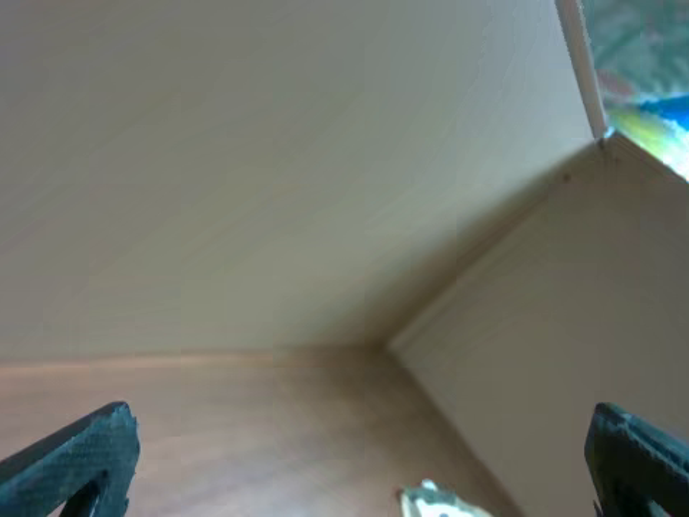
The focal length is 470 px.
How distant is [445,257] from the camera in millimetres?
1026

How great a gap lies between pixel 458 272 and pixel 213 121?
0.794 m

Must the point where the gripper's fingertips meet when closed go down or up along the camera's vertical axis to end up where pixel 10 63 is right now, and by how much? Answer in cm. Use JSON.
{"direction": "up", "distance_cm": 17.3}

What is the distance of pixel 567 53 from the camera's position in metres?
0.730

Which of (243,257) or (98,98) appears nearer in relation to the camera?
(98,98)

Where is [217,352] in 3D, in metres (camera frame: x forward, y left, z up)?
(0.790, 0.212, -0.158)

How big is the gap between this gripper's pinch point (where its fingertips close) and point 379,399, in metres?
0.938

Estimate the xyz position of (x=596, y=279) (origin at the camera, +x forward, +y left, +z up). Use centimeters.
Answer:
(97.4, -54.2, -4.5)

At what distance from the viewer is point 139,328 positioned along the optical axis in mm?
636

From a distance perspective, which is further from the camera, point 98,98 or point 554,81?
point 554,81

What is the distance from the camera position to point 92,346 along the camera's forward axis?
0.608m

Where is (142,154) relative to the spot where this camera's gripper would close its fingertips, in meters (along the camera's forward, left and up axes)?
(0.360, 0.197, 0.134)

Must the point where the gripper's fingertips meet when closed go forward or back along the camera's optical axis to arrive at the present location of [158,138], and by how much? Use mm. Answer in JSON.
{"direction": "forward", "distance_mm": 357}

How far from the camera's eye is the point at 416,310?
3.824 ft

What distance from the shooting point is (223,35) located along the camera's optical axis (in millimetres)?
413

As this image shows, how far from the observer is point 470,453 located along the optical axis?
41.49 inches

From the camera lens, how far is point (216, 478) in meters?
0.598

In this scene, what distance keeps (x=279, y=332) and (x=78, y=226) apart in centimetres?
45.0

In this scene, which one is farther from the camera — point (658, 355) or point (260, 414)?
point (658, 355)

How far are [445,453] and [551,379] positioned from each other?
283 millimetres

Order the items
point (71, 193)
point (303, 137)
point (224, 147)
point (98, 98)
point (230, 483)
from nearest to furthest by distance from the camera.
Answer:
point (98, 98) < point (71, 193) < point (224, 147) < point (303, 137) < point (230, 483)

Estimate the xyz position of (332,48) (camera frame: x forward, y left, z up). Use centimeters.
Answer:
(48.5, 1.2, 21.9)

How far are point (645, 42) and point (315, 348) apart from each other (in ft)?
5.159

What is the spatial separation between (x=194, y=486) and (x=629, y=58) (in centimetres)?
185.3

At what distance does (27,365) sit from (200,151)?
1.094ft

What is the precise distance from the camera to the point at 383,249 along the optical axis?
2.807 feet

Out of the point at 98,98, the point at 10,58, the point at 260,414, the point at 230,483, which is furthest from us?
the point at 260,414
